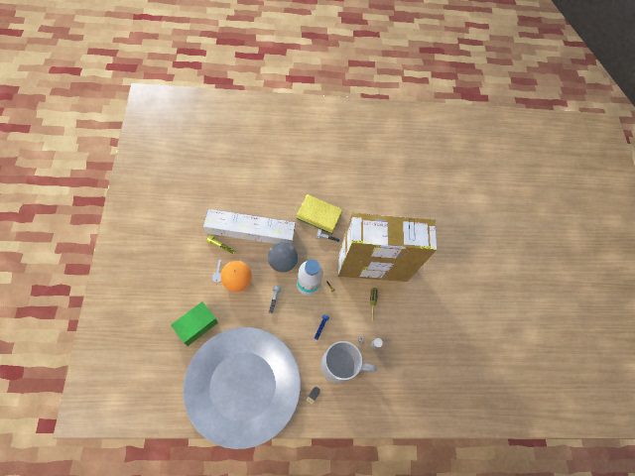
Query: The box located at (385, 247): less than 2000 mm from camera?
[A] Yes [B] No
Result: [A]
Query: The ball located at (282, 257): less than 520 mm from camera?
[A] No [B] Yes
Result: [A]
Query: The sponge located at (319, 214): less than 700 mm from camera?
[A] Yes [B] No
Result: [B]
